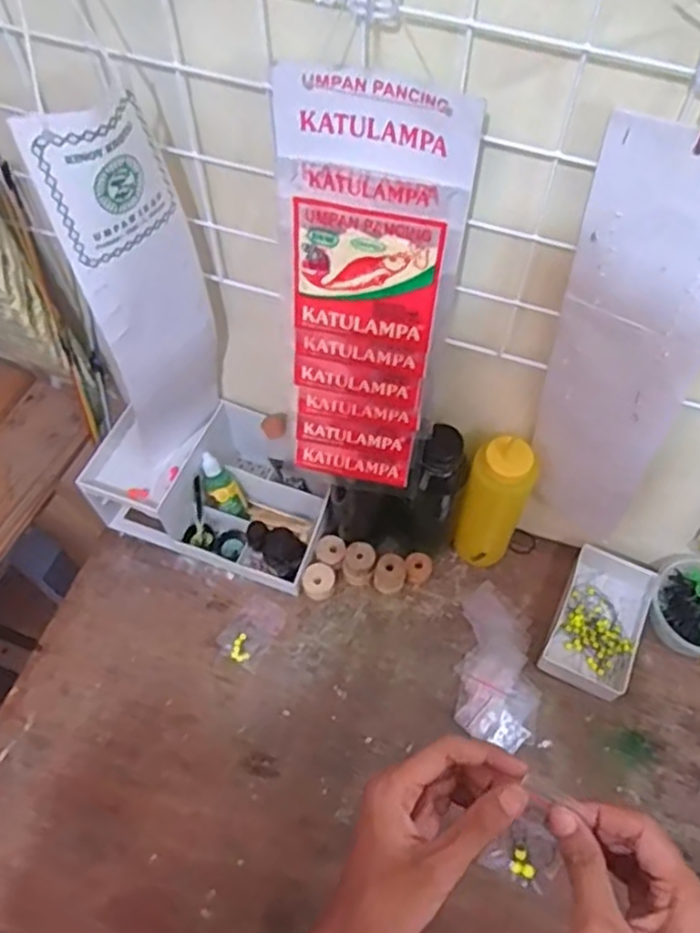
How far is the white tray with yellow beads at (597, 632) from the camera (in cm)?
73.2
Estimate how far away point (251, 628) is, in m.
0.720
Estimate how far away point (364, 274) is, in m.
0.499
